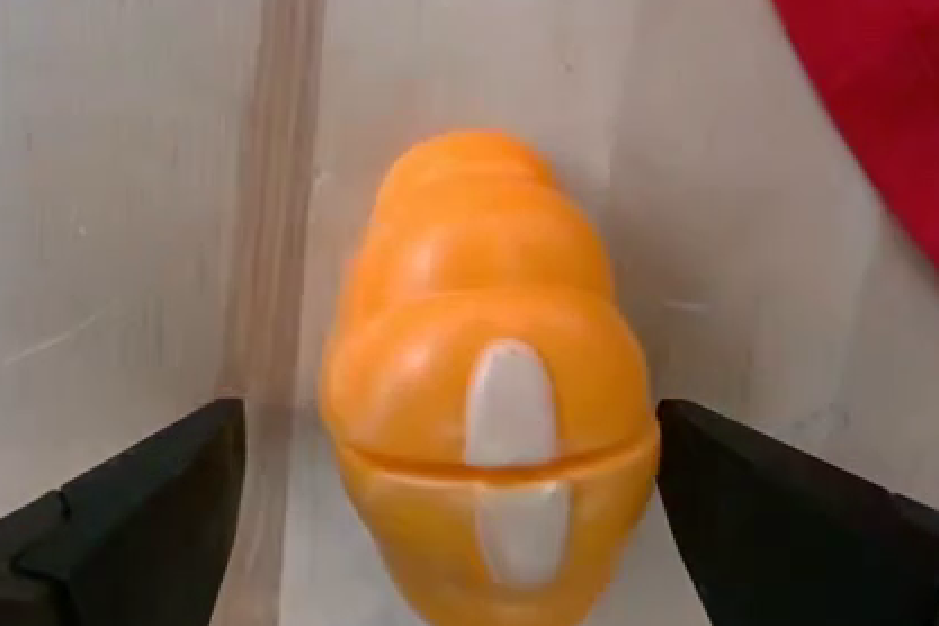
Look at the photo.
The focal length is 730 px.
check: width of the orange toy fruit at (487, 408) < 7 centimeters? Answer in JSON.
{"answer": true}
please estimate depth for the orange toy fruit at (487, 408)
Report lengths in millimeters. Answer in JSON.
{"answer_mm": 78}
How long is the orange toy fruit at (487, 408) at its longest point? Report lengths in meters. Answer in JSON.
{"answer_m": 0.064}
